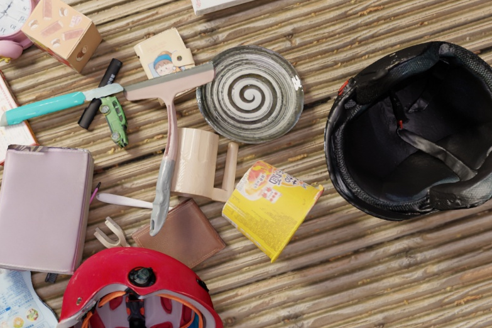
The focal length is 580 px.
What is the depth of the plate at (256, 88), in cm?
96.0
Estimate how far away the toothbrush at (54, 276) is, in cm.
96.7
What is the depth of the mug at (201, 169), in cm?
94.0
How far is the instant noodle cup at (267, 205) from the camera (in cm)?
89.7
